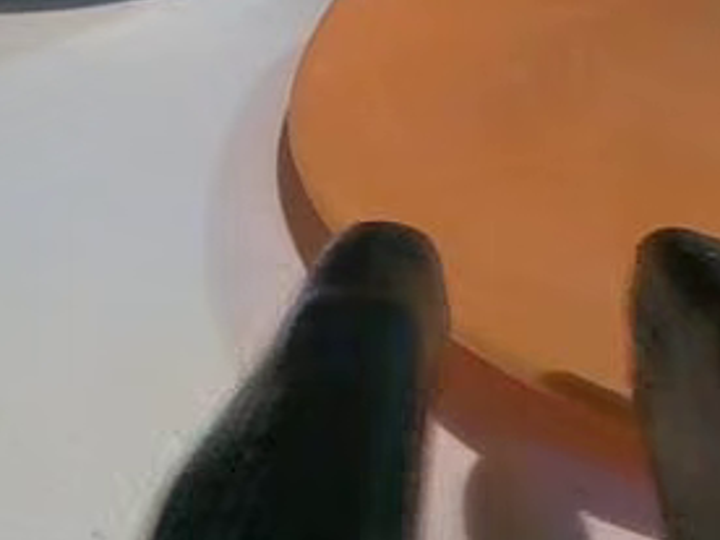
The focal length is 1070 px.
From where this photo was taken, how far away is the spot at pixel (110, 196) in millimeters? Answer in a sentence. The distance between the lens and the spot at pixel (110, 196) is 216 millimeters.
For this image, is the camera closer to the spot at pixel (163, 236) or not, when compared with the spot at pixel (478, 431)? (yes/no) No
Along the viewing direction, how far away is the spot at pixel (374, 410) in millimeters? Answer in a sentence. The z-distance from the camera to the spot at pixel (374, 410) is 70 millimeters.
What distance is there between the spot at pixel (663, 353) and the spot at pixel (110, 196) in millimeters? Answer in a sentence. distance from the spot at pixel (663, 353) to the spot at pixel (110, 196) is roughly 147 millimeters
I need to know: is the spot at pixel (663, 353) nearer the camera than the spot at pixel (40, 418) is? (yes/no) Yes
